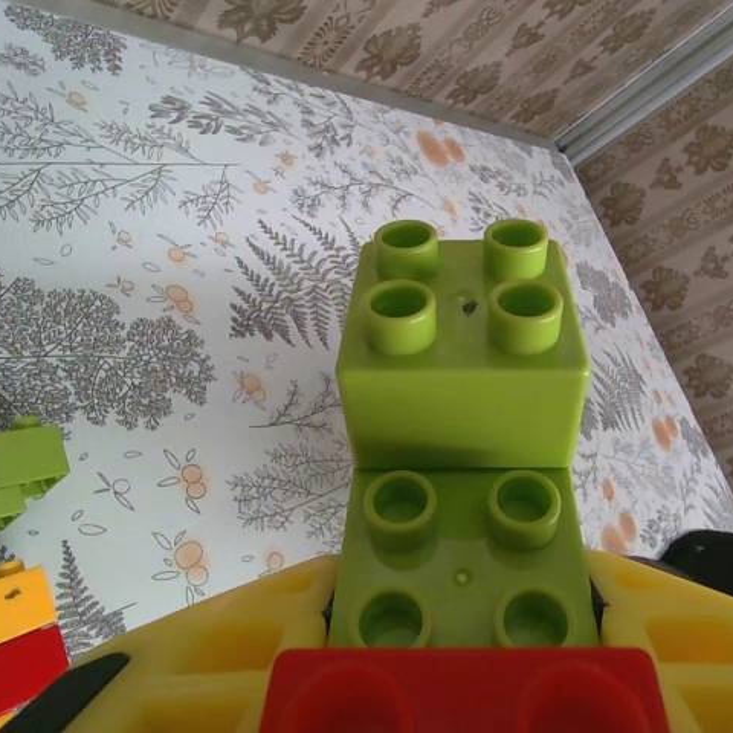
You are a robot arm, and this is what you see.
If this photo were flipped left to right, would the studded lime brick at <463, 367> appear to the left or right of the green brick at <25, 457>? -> left
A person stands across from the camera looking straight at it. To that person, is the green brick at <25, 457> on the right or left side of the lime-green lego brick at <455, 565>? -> right
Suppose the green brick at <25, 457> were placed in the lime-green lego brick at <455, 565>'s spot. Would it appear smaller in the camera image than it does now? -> no
